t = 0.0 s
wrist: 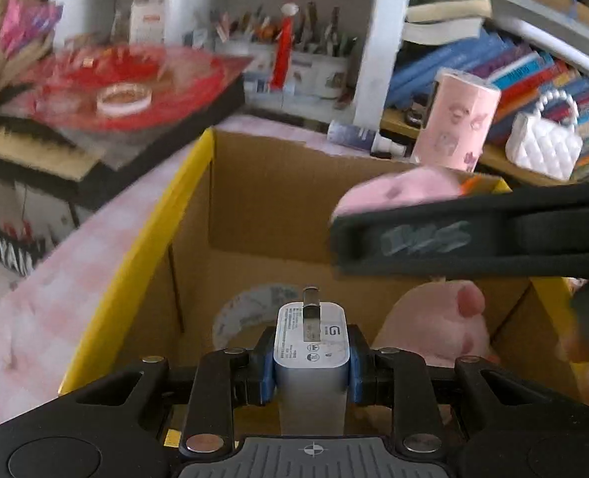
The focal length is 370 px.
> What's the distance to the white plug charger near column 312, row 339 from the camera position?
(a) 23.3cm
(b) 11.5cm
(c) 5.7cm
b
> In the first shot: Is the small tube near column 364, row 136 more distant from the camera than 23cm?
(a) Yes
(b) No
a
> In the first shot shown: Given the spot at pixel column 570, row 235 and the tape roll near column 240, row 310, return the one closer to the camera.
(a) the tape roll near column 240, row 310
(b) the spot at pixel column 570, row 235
b
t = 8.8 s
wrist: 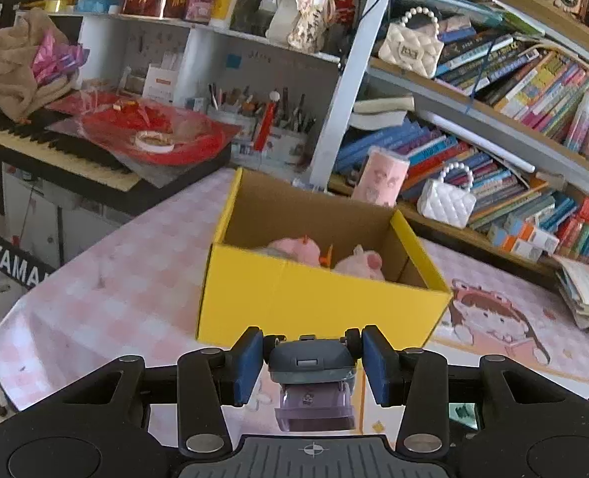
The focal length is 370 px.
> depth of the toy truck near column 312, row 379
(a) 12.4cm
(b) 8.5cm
a
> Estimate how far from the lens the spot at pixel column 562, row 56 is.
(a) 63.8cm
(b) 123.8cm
a
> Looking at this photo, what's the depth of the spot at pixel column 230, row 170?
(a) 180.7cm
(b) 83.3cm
b
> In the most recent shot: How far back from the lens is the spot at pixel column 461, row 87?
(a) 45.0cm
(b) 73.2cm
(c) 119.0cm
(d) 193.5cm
b
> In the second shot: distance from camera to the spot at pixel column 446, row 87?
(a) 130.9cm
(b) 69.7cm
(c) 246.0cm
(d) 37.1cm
b
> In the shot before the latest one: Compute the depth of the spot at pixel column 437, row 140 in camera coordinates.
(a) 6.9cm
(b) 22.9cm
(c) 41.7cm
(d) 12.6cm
c
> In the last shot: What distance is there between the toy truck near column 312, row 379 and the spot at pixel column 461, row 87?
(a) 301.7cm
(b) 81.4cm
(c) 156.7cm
b
